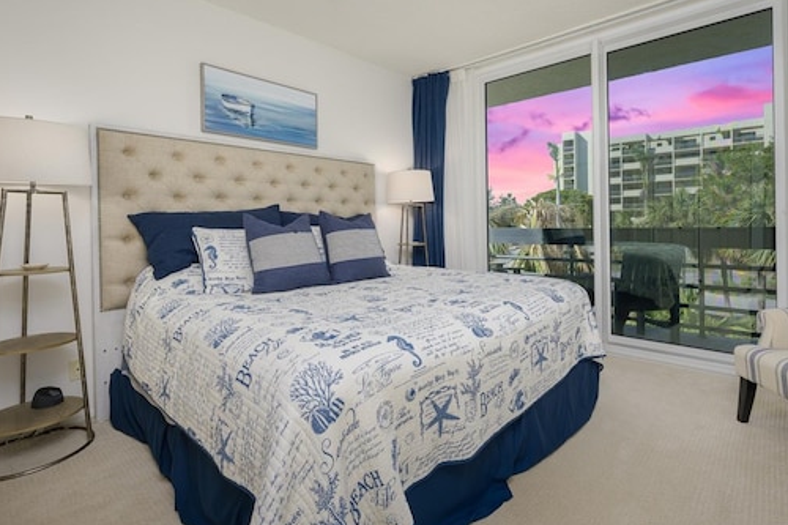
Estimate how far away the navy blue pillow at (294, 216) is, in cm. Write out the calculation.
Edges: (280, 218), (318, 218)
Real span ≈ 24.8 cm
Span in pixels = 318 - 280 = 38 px
Focal length ≈ 430 px
Depth = focal length * real span / span in pixels = 430 * 24.8 / 38 = 280.6 cm
